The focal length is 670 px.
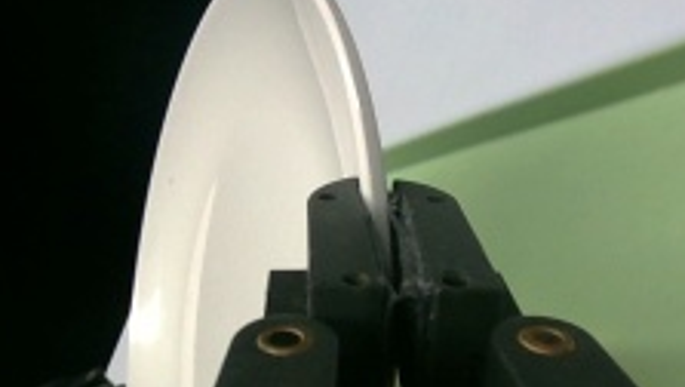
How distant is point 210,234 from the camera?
24.0cm

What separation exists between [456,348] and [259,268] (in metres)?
0.14

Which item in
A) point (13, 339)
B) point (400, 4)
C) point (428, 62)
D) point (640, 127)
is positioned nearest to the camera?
point (640, 127)

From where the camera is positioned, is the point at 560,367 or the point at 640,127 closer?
the point at 560,367

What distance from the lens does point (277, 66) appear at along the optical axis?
0.20 metres

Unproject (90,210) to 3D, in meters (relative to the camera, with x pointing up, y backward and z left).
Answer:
(-0.037, -1.453, 0.555)

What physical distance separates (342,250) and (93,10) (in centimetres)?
157.8

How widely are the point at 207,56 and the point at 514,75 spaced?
14.5 centimetres

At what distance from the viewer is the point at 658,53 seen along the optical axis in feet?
0.72

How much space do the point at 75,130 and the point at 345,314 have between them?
1.51 m

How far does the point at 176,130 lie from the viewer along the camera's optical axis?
0.25 metres

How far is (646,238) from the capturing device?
20.7cm

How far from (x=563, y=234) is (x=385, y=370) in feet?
0.56

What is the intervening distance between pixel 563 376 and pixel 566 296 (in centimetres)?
16.6

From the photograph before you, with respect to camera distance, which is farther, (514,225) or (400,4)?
(400,4)

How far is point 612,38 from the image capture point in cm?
26.3

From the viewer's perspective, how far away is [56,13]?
1.45m

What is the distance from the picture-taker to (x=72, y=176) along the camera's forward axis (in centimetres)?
144.1

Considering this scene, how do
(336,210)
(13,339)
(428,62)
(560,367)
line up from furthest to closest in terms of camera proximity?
(13,339)
(428,62)
(336,210)
(560,367)

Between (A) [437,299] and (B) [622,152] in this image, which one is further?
(B) [622,152]

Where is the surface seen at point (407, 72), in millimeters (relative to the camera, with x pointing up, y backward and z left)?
(70, -389, -37)

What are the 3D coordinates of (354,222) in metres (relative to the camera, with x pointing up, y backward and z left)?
(-0.004, -0.091, -0.002)

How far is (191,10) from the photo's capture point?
161.4 cm
